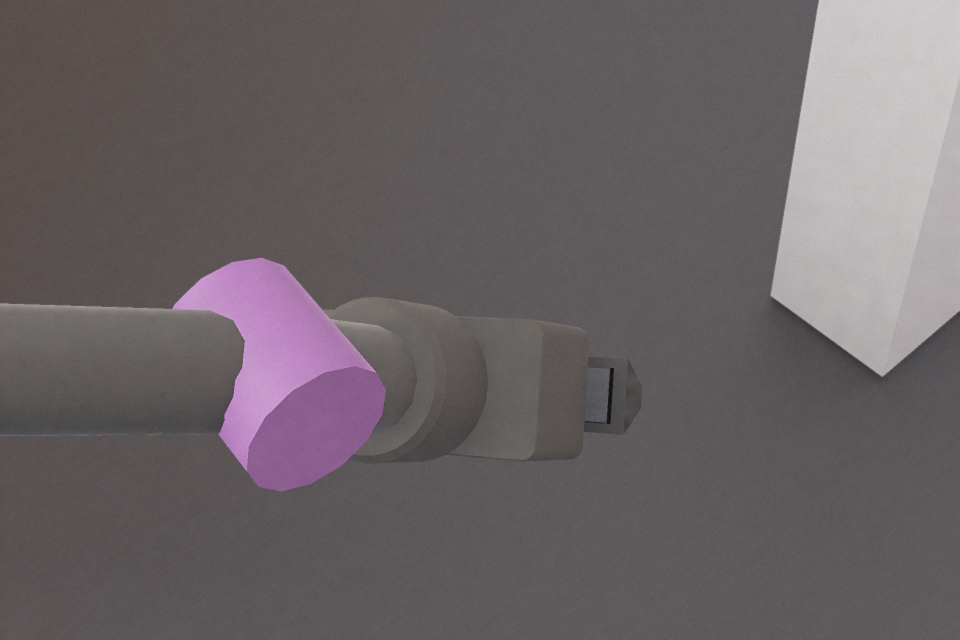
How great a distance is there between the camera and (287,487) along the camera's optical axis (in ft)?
1.878

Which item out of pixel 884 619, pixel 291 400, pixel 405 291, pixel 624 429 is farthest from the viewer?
pixel 405 291

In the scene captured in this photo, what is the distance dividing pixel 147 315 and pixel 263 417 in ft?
0.166

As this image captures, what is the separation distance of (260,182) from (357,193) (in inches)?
5.06

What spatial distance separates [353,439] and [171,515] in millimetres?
1337

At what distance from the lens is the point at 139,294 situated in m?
2.076

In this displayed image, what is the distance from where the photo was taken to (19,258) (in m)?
2.119

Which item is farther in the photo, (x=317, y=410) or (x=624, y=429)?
(x=624, y=429)

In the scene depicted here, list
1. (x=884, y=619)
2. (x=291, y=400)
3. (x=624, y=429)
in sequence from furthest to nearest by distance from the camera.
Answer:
(x=884, y=619)
(x=624, y=429)
(x=291, y=400)

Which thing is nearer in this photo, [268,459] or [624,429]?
[268,459]

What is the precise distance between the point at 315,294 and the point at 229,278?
150.4cm

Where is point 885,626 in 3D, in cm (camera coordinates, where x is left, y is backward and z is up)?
(-42.1, -176.0, -31.8)

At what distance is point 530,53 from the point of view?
2.335 metres

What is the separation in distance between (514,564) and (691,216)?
553 millimetres

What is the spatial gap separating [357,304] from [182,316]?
0.106 m

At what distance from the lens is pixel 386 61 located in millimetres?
2332

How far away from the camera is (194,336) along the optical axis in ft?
1.790

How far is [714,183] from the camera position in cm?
216.9

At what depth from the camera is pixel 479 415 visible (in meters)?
0.664

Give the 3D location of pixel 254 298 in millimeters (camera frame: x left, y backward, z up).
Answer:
(75, -563, 7)

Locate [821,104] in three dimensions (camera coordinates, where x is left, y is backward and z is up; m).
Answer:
(-0.358, -1.776, 0.226)

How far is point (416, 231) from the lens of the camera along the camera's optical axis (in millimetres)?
2130
